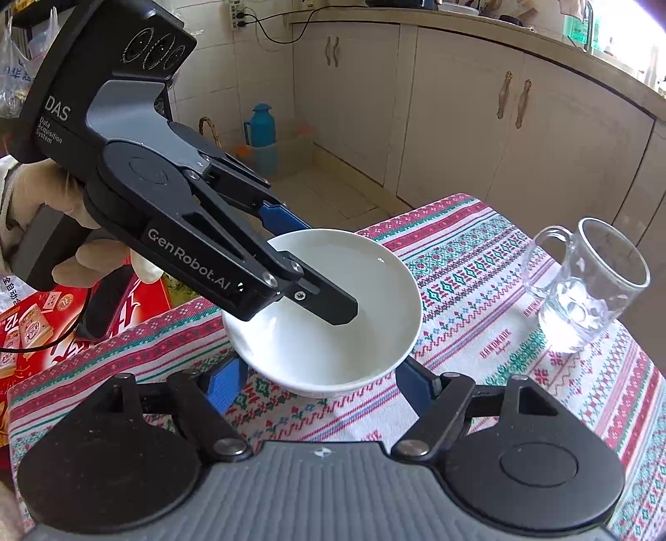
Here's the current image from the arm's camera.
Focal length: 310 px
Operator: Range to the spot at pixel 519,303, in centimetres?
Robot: 24.7
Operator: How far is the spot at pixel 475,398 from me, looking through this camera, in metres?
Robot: 0.086
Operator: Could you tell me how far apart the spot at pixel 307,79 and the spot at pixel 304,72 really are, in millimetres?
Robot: 47
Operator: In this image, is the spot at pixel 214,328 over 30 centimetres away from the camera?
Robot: no
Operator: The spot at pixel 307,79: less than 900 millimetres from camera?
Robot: no
